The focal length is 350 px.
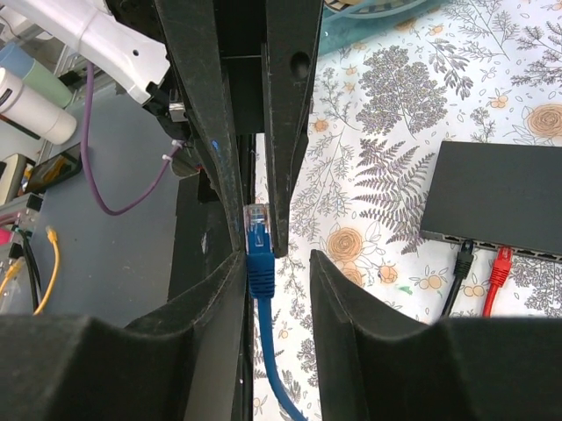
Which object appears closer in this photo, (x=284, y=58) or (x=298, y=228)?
(x=284, y=58)

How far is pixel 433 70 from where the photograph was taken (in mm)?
420

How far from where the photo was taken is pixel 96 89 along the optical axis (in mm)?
821

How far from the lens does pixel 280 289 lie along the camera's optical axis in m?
0.392

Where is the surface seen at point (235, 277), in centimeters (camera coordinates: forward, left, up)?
(11.1, 1.5, -2.0)

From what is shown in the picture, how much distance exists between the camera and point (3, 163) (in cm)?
153.1

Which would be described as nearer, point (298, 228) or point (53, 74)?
point (298, 228)

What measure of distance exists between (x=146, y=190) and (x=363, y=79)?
37.9cm

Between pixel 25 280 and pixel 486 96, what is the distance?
0.780m

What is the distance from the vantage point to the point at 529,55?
374mm

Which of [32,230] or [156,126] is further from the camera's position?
[32,230]

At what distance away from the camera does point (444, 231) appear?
31.5 cm

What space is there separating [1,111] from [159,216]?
1.439 ft

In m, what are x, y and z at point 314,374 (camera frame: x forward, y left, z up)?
(0.338, -0.033, -0.158)

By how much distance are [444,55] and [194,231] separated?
397 mm

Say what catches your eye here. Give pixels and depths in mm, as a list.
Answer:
- black plug (461, 256): 308 mm
- red plug (500, 264): 292 mm

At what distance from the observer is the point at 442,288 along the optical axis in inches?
12.55

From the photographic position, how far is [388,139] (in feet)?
1.340
